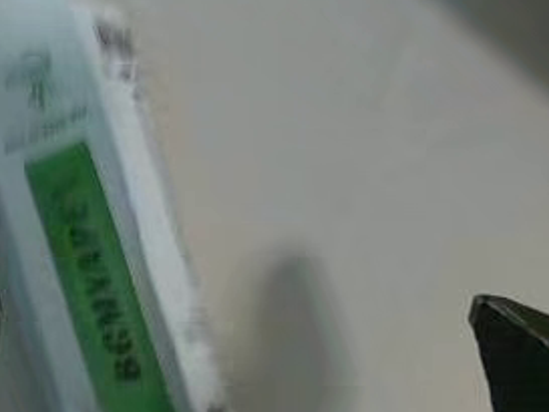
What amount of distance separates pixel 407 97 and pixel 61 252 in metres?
0.083

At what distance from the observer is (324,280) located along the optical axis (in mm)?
173

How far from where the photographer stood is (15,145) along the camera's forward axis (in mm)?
166

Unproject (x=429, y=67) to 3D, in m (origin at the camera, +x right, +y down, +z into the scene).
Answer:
(0.034, -0.031, 0.188)

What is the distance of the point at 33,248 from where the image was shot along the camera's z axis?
160 millimetres

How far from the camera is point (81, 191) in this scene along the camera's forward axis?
161 mm

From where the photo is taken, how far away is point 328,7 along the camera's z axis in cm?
19.6

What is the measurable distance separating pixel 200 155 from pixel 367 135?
37 millimetres

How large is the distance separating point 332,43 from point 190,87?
3.4 centimetres

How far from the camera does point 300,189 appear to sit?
0.594ft

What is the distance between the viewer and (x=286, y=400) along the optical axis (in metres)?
0.166

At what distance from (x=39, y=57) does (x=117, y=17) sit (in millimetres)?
22

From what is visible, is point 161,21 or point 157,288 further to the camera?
point 161,21

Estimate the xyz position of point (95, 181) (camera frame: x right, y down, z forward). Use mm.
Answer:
(-36, -5, 161)

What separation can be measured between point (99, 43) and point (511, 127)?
90 millimetres

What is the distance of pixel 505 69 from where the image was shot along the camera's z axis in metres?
0.186

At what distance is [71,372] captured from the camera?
6.06 inches

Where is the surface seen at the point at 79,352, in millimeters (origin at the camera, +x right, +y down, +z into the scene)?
(-38, 28, 154)
